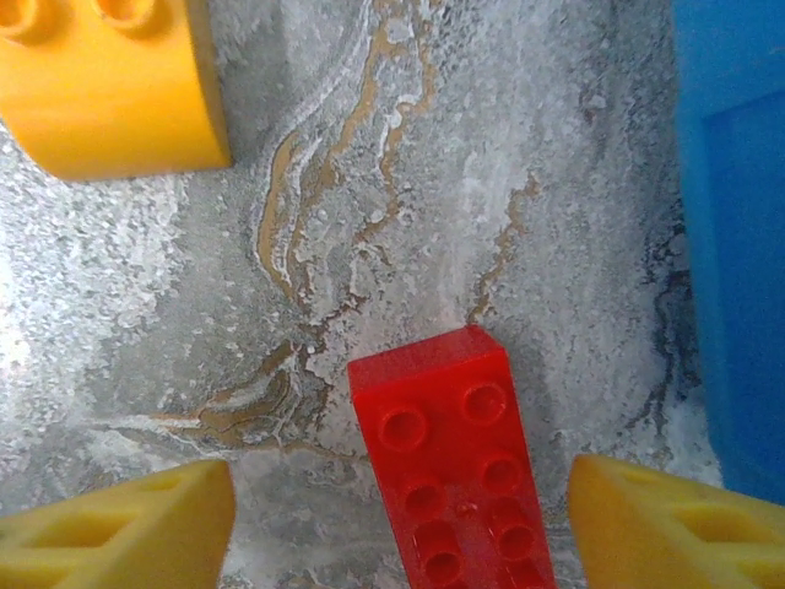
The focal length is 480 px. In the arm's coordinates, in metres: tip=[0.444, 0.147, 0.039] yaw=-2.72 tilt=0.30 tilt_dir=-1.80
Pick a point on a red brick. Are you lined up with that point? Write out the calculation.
Red brick: pixel (448, 485)
Going straight down, the gripper lands at: (397, 472)
Gap right in the picture ≈ 0.010 m
Gap up in the picture ≈ -0.003 m
Picture right, in the arm's axes = (cos(yaw), sin(yaw)) = (cos(-2.72), sin(-2.72)) = (-0.912, -0.409)
Picture up, in the arm's axes = (-sin(yaw), cos(yaw)) = (0.409, -0.912)
Move = gap right × picture right + gap up × picture up = 0.010 × (-0.912, -0.409) + (-0.003) × (0.409, -0.912) = (-0.010, -0.001) m
Target = tip + move = (0.444, 0.147) + (-0.010, -0.001) = (0.434, 0.146) m
Length of the move = √((-0.010)² + (-0.001)²) = 0.010 m
Lined up (within 0.02 m)? 0.010 < 0.02, so yes
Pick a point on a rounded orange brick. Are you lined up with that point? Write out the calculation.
Rounded orange brick: pixel (104, 80)
Going straight down, the gripper lands at: (397, 472)
Gap right in the picture ≈ -0.046 m
Gap up in the picture ≈ 0.073 m
Picture right, in the arm's axes = (cos(yaw), sin(yaw)) = (cos(-2.72), sin(-2.72)) = (-0.912, -0.409)
Picture up, in the arm's axes = (-sin(yaw), cos(yaw)) = (0.409, -0.912)
Move = gap right × picture right + gap up × picture up = -0.046 × (-0.912, -0.409) + 0.073 × (0.409, -0.912) = (0.072, -0.048) m
Target = tip + move = (0.444, 0.147) + (0.072, -0.048) = (0.516, 0.099) m
Length of the move = √(0.072² + (-0.048)²) = 0.087 m
Lined up (within 0.02 m)? 0.087 ≥ 0.02, so no
